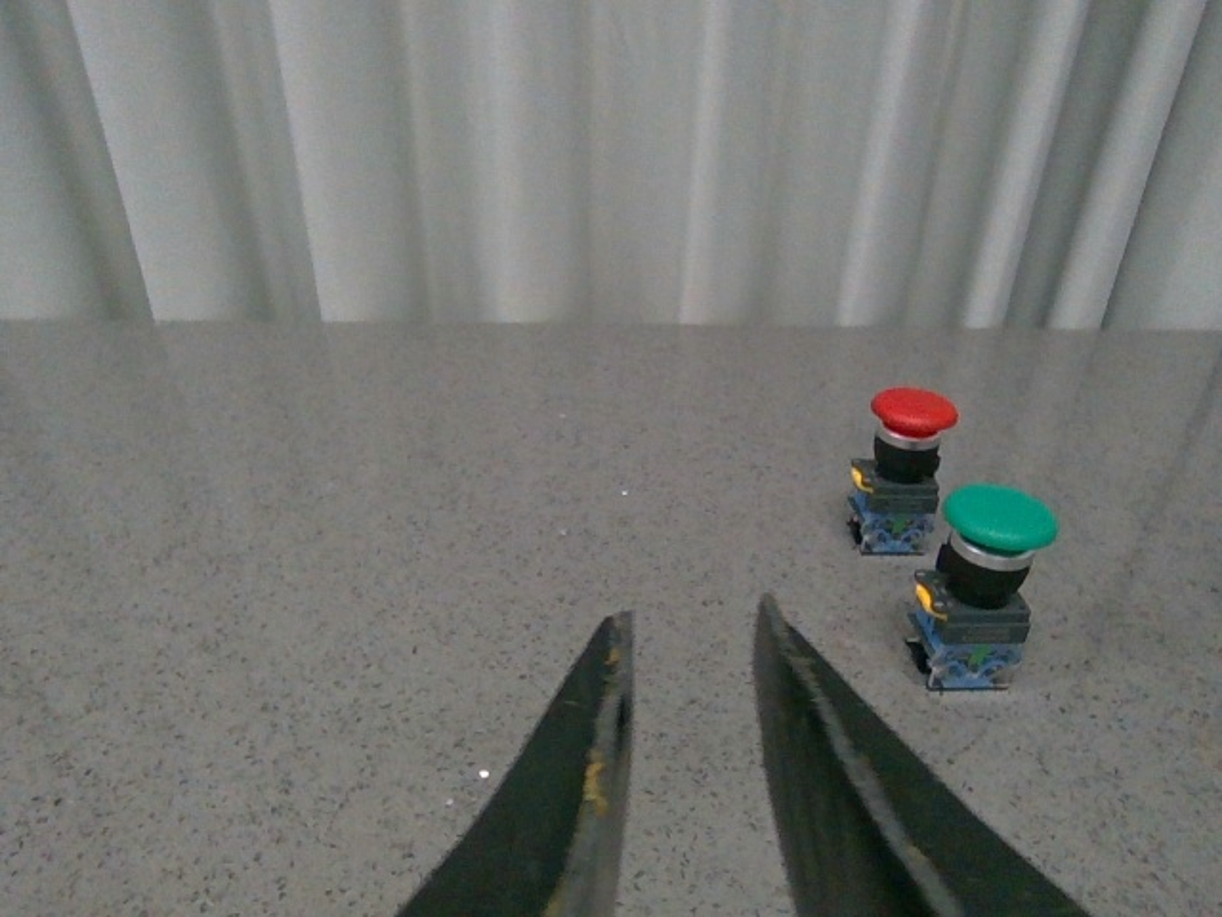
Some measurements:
What distance separates the green button at (1003, 520) from the camera (cm)? No need to be exact. Just the number.
27
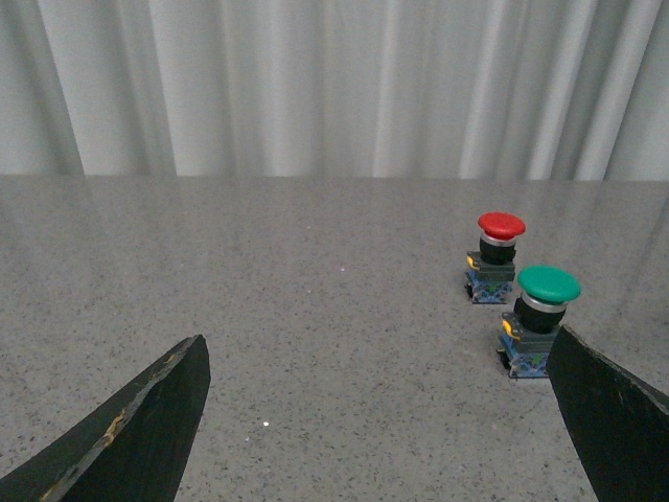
What distance separates the red-capped button at (500, 225) from the camera (cm)? No need to be exact. Just the number.
34
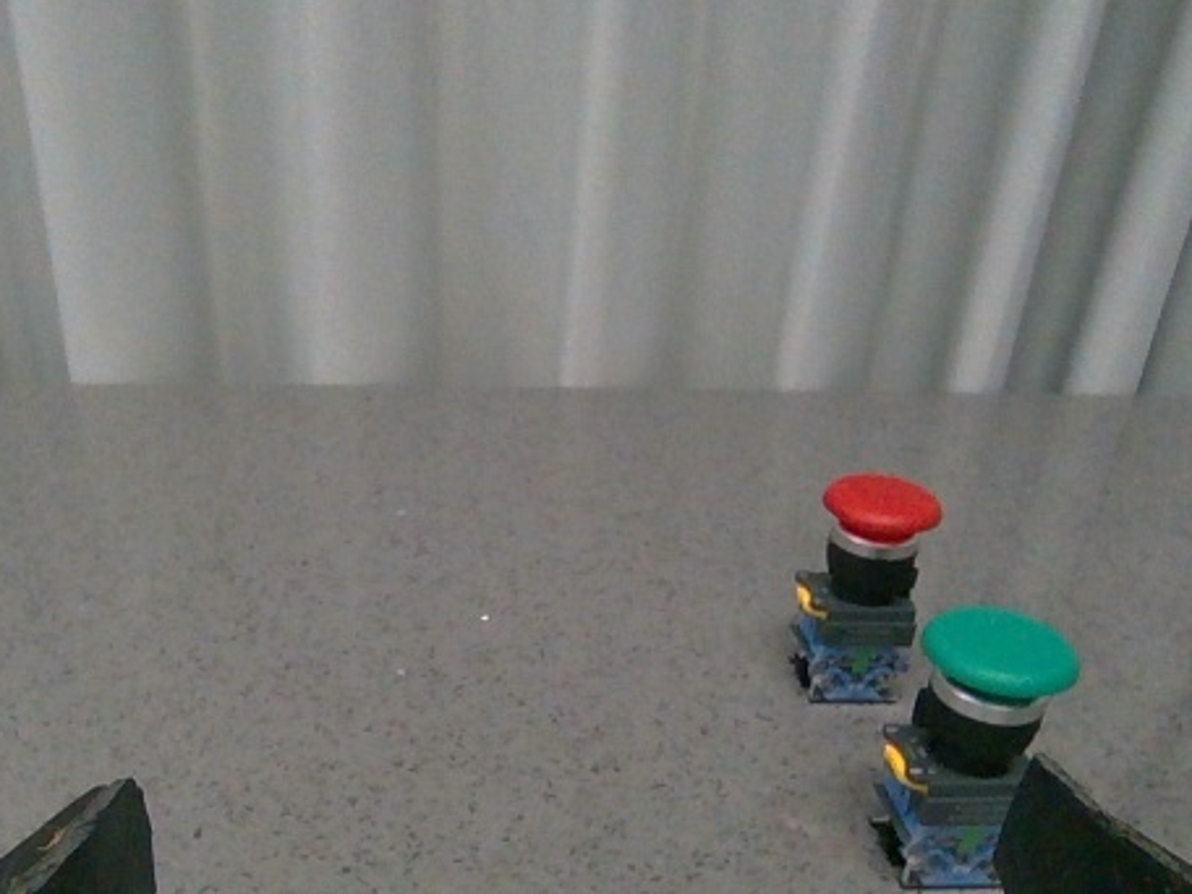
What distance separates the green button at (1002, 654) from the camera (cm)? No need to be exact. Just the number.
27
